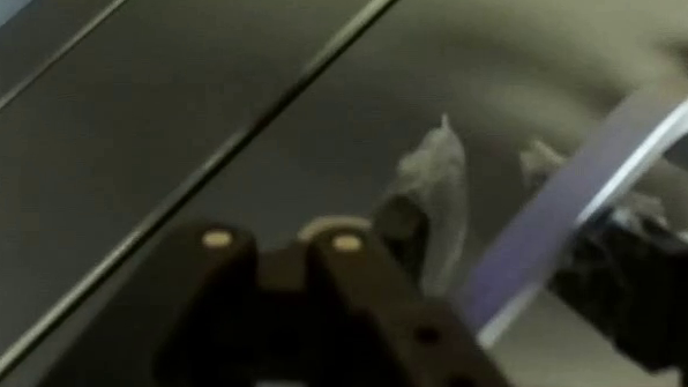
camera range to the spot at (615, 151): 5.9 in
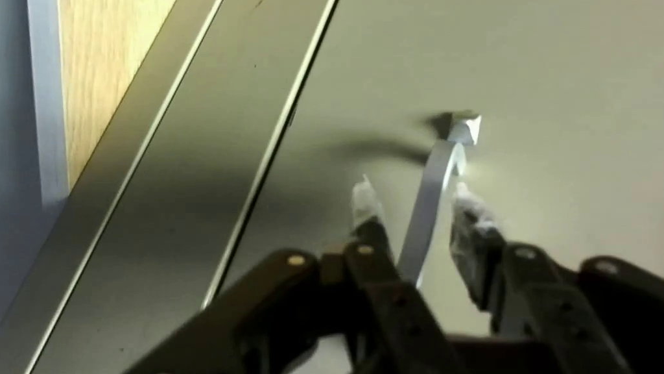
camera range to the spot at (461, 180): 8.6 in
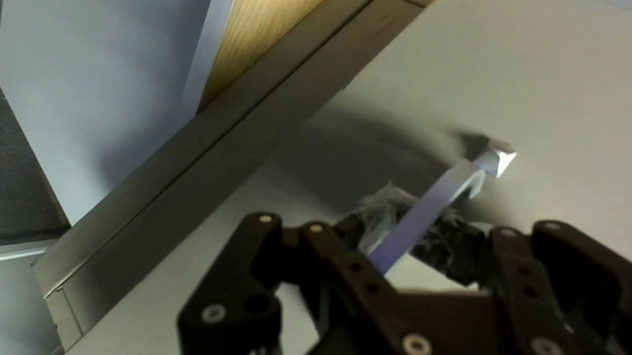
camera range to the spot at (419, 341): 2.7 in
